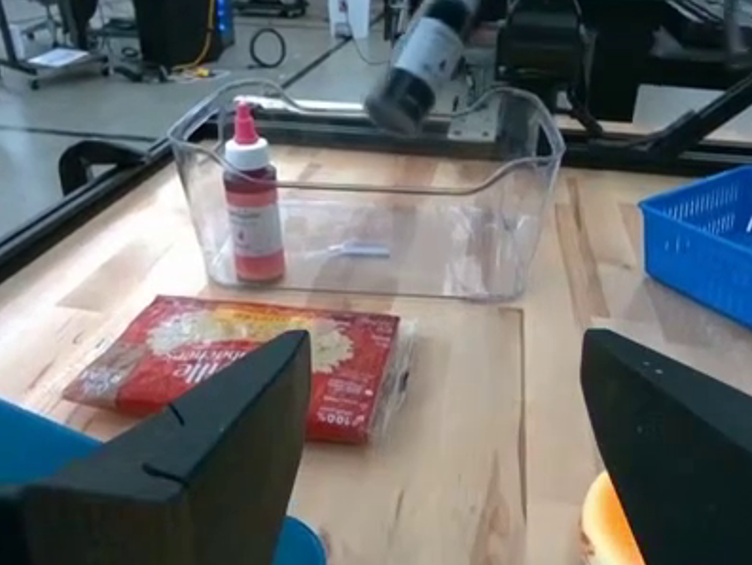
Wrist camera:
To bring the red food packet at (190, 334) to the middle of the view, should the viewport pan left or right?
left

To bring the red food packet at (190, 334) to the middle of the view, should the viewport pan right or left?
left

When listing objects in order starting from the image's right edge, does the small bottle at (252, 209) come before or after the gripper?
after

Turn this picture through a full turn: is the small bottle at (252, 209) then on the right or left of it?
left

